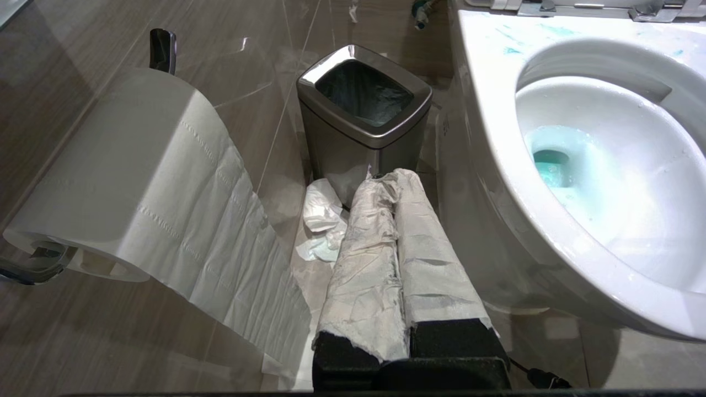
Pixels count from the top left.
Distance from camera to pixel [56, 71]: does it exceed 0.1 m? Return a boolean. true
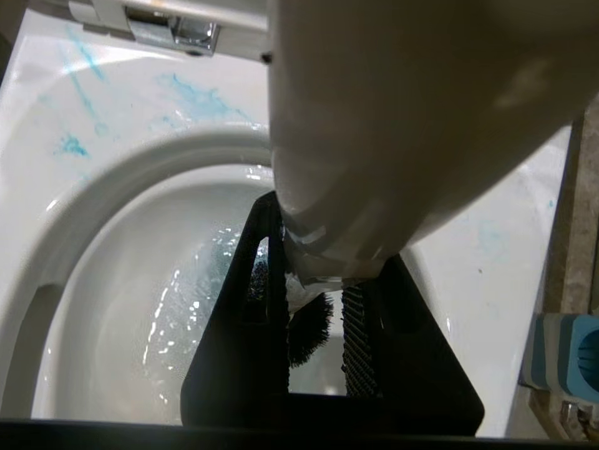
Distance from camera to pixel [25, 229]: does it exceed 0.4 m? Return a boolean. false
